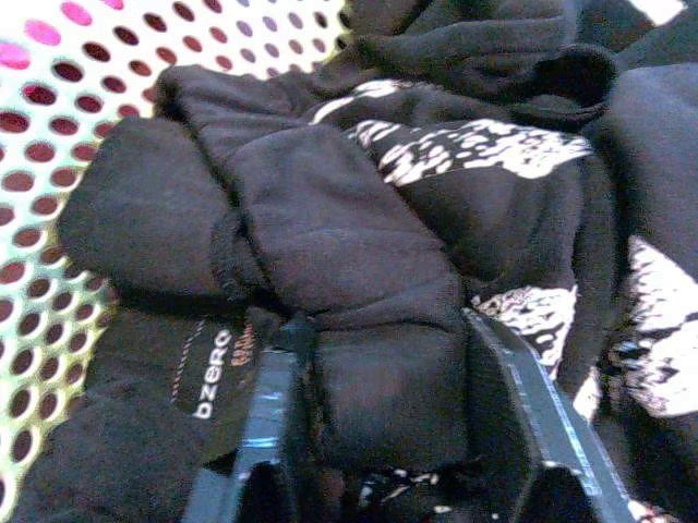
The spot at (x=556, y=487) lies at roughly 6.4 centimeters from the camera.
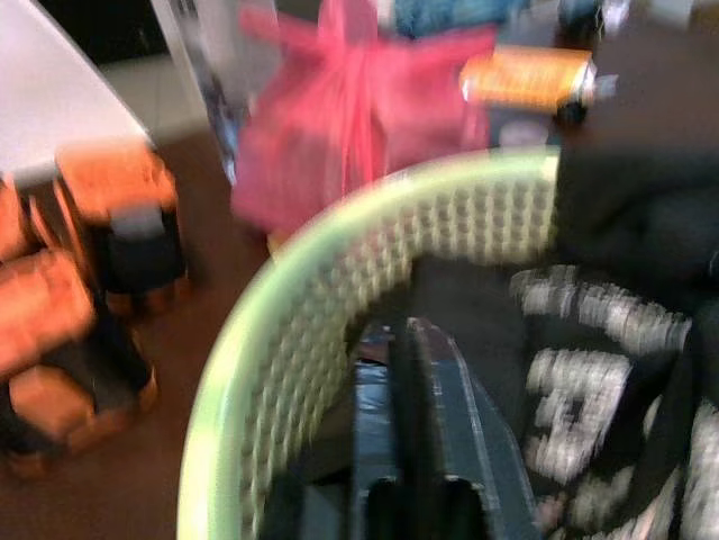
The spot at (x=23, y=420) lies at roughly 19.9 centimeters from the camera.
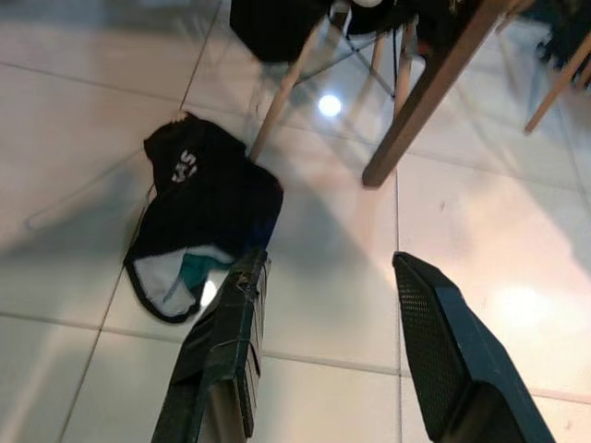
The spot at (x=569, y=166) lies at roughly 105.8 centimeters from the camera.
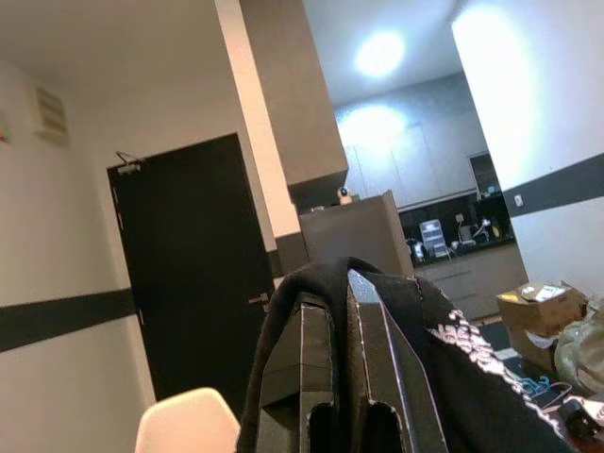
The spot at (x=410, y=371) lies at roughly 7.1 centimeters from the camera.
